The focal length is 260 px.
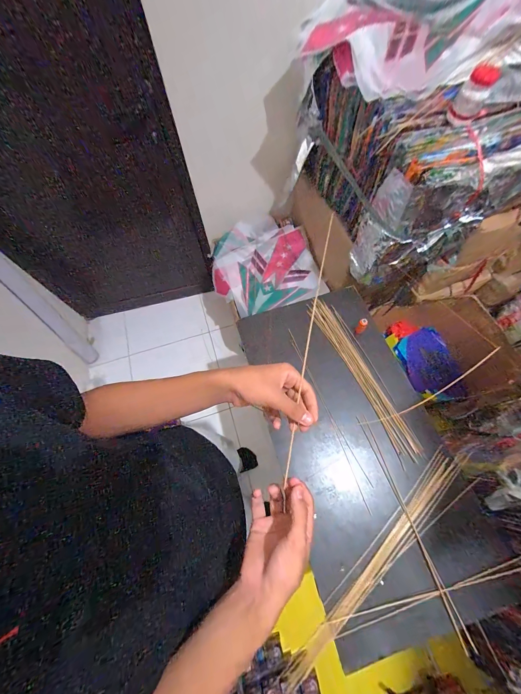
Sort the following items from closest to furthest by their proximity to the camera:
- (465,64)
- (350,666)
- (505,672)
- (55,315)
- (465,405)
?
(350,666) → (465,64) → (505,672) → (465,405) → (55,315)

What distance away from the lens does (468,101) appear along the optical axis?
0.559 meters

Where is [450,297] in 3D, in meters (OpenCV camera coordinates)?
(0.877, -0.228, 1.206)

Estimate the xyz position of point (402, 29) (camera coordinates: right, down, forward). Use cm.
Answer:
(34.3, -76.9, 63.0)

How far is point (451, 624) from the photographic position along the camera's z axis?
0.489 meters

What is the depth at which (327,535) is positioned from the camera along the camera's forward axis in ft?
1.902

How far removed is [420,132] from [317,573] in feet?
3.275

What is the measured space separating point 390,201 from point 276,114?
68.8 cm

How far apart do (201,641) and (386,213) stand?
0.922m

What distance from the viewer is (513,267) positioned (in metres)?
1.192

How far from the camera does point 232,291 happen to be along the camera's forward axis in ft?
3.955

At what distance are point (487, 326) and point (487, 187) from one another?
2.430 ft

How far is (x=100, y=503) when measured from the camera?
1.242ft

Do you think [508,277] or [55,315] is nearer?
[508,277]

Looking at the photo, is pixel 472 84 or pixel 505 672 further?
pixel 505 672

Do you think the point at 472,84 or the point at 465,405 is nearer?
the point at 472,84

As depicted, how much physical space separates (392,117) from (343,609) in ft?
3.518

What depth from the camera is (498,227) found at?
920 millimetres

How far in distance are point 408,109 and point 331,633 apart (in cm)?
111.6

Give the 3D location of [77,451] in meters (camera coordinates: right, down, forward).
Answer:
(-0.269, 0.154, 0.383)

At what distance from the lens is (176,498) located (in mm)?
418

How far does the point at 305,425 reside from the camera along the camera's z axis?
361mm

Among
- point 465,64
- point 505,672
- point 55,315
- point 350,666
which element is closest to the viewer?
point 350,666
